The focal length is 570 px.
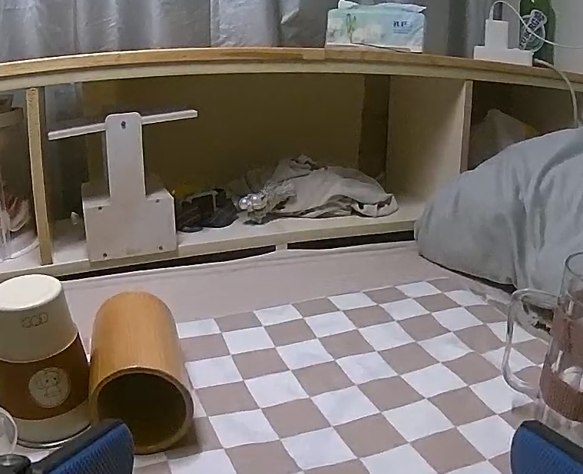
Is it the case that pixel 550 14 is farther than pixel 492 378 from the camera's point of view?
Yes

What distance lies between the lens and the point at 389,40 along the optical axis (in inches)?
37.82

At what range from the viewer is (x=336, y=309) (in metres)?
0.553

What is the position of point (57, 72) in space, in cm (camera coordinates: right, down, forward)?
(-30.4, -21.8, 68.5)

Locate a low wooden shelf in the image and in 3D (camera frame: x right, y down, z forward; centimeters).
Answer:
[170, 69], at (-16.4, -22.8, 74.6)

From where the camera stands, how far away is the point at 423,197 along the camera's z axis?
1.084 m

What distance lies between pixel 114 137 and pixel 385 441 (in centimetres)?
54.1

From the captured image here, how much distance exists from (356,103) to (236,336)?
0.752 metres

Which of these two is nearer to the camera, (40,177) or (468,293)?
(468,293)

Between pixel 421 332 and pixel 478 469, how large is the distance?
0.181 metres

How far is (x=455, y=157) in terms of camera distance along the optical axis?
0.983 m

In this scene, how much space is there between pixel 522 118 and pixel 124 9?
0.869 meters

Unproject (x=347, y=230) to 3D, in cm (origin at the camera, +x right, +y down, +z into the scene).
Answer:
(9.0, -1.0, 92.6)

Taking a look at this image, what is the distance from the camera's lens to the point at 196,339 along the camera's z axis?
0.501m

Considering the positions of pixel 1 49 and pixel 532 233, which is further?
pixel 1 49

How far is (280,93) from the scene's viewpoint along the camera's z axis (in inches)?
42.14

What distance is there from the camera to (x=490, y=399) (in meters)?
0.415

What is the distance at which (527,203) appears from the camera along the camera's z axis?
738 millimetres

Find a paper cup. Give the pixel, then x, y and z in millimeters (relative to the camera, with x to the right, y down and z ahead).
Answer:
(34, 355), at (-170, 75, 347)

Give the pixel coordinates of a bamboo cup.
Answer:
(138, 372)
